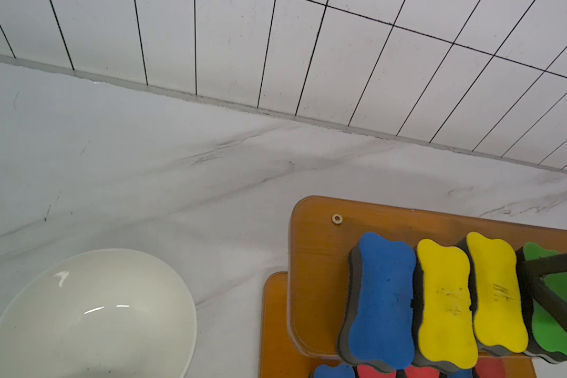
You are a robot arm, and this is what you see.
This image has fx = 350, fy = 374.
The width of the blue end eraser at (x=376, y=334) is 3.6 cm.
Lengthwise, the blue end eraser at (x=376, y=334) comes in at around 6.8 cm.
The depth of the blue end eraser at (x=376, y=334) is 18.5 cm.
Along the camera's viewing axis, the white bowl at (x=92, y=345) is 27.1 cm out.
